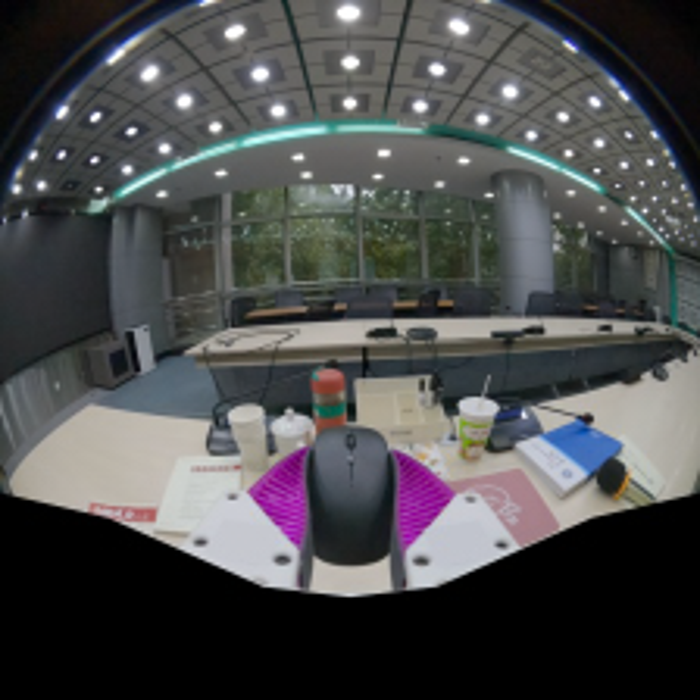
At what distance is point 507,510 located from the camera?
14.81 inches

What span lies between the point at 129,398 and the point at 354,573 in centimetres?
357.7

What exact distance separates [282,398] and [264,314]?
5.878ft

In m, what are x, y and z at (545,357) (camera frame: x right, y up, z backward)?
(2.118, -0.095, -2.419)

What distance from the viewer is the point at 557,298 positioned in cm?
312.5

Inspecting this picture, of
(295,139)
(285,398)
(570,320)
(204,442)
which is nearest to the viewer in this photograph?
(204,442)

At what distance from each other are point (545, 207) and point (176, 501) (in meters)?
4.986

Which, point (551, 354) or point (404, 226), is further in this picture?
point (404, 226)

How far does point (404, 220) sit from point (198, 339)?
483.0cm

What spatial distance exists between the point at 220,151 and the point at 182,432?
372.1cm

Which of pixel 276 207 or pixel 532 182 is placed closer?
pixel 532 182

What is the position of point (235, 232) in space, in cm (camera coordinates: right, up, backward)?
(-223.2, 226.4, -465.5)

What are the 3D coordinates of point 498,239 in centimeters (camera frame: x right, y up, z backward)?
(246.2, 183.2, -380.6)

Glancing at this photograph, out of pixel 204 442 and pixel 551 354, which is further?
pixel 551 354

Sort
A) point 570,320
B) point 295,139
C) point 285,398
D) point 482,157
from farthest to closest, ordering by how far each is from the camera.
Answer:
point 482,157 > point 295,139 > point 570,320 > point 285,398

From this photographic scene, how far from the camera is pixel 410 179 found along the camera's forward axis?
4106mm

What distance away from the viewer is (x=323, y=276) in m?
5.103

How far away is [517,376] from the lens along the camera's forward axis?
96.48 inches

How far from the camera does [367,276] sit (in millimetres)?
5196

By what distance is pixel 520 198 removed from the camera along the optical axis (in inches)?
121.98

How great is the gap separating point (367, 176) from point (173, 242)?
4010 millimetres

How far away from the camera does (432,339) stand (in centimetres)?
165.3

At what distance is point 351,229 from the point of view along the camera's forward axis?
491.9 centimetres
